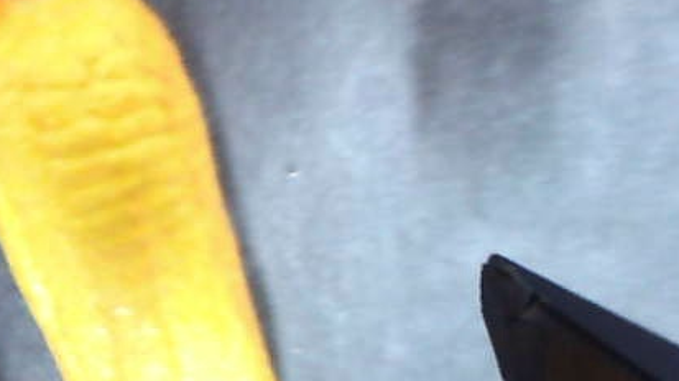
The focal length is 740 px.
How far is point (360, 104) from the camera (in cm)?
16.8
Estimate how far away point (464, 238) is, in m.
0.176
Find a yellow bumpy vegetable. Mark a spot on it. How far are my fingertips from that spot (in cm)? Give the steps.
Where the fingertips would meet: pixel (232, 283), depth ≈ 13.3 cm
Yellow bumpy vegetable: pixel (79, 138), depth ≈ 11.9 cm
Forward = object depth - fingertip depth = 11.9 - 13.3 = -1.4 cm
Right of the fingertips ≈ -2.4 cm
Down from the fingertips ≈ -2.6 cm
Straight-line distance = sqrt(forward^2 + right^2 + down^2) = sqrt((-1.4)^2 + (-2.4)^2 + (-2.6)^2) = 3.8 cm
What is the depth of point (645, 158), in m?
0.182
